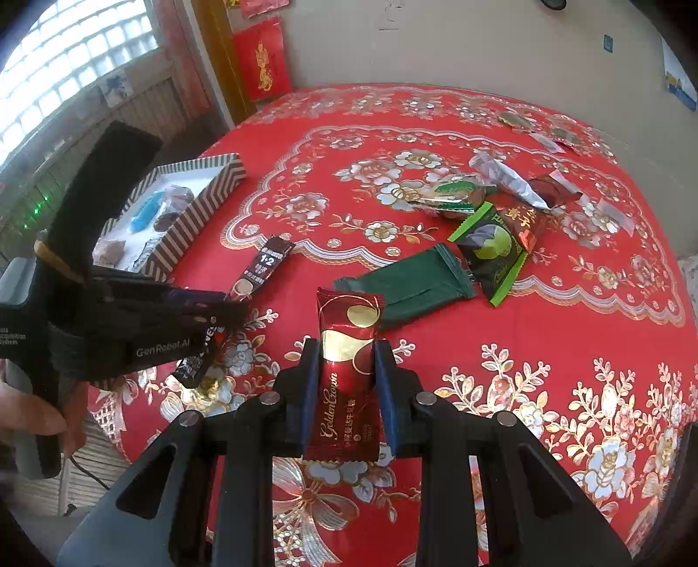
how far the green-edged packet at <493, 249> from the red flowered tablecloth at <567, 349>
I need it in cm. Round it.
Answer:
approximately 10 centimetres
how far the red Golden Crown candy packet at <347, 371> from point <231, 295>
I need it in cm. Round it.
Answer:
approximately 13 centimetres
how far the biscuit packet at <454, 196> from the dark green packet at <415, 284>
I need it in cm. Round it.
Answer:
approximately 8 centimetres
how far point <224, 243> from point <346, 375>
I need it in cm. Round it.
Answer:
approximately 21 centimetres
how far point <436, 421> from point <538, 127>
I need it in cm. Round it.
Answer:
approximately 55 centimetres
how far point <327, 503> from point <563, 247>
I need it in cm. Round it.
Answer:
approximately 29 centimetres
